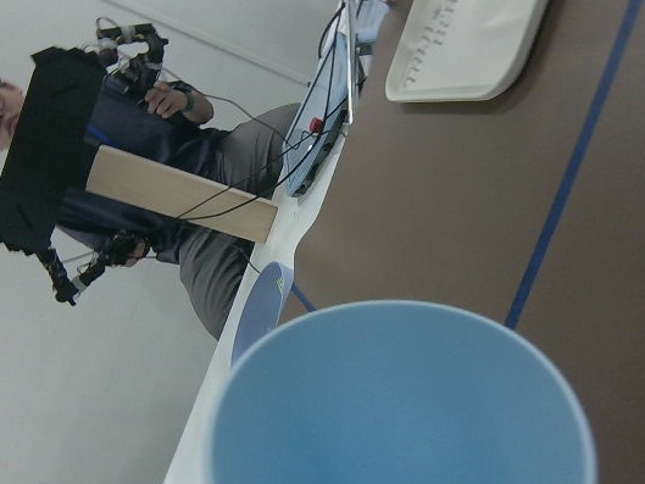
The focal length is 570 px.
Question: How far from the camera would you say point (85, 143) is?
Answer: 117.2 cm

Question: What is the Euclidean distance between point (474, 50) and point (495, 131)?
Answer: 9.5 cm

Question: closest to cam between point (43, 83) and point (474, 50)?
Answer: point (474, 50)

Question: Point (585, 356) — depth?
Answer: 27.4 cm

